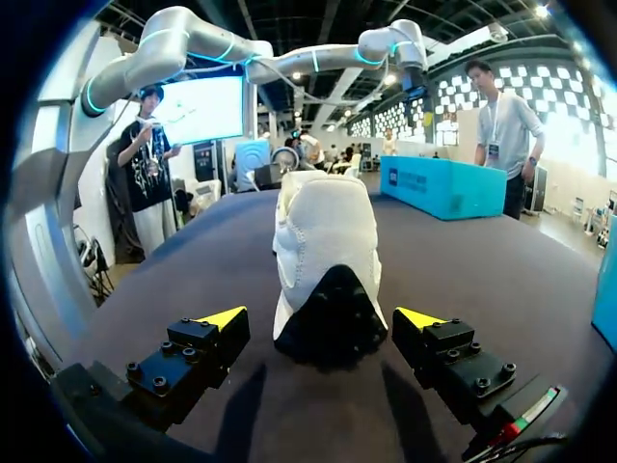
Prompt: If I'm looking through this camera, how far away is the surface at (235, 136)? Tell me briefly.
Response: Looks like 1.561 m.

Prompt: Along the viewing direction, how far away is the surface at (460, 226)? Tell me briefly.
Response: The surface at (460, 226) sits about 0.377 m away.

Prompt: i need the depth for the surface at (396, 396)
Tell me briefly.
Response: 0.095 m or so.

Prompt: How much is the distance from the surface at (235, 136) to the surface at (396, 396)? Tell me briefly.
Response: Somewhere around 1.968 m.

